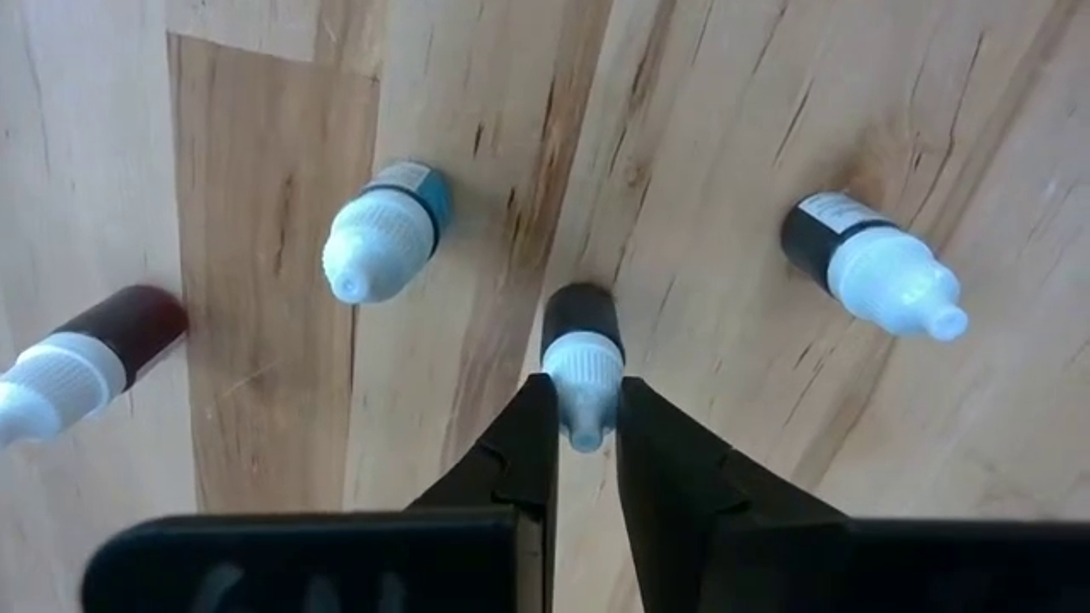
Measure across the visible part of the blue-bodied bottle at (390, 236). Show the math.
Physical span ≈ 1.7 cm
Endpoints: (351, 200), (423, 265)
Span in the image = √((423 - 351)² + (265 - 200)²) = 97 px
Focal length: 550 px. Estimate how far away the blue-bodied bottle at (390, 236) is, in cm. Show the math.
Distance from the camera = focal length · physical span / span in the image = 550 · 1.7 / 97 = 9.6 cm
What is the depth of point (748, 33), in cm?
11.4
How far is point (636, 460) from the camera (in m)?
0.088
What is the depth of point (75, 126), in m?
0.119
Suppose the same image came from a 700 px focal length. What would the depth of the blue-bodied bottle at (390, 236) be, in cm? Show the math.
Distance from the camera = focal length · physical span / span in the image = 700 · 1.7 / 97 = 12.3 cm
